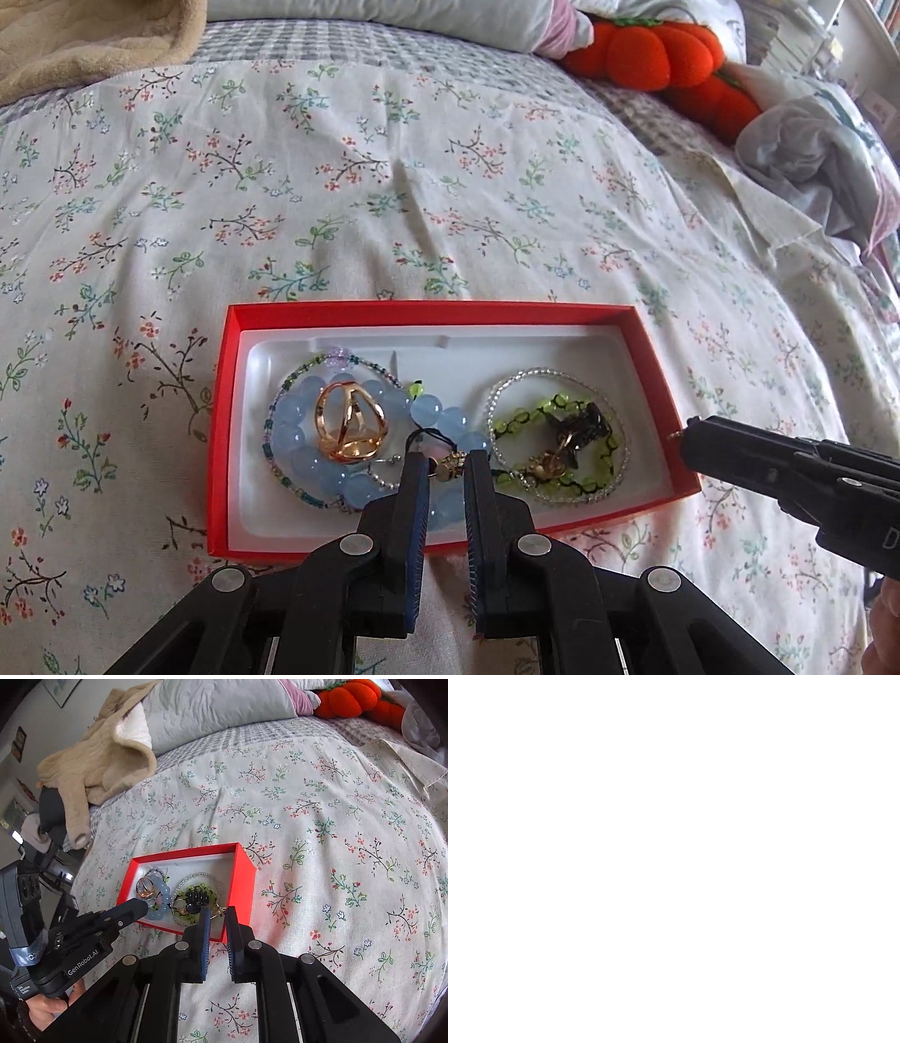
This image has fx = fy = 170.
1. Which of point 269,880 and point 211,969 is at the front, depth-wise?
point 211,969
2. the depth at point 236,789? Use millimetres. A rough figure will do.
324
3. Tell me how far it is between point 211,969 and point 236,789. Use millimetres. A rough figure will do.
315
4. Can you tell me whether point 205,996 or point 135,937 is closer to the camera?
point 205,996
5. Looking at this photo, is point 182,948 or point 301,878 farther from where the picture was taken?
point 301,878
6. Measure the straight-line distance from point 182,948 to point 135,937. Use millimetres. A rough figure will do.
218
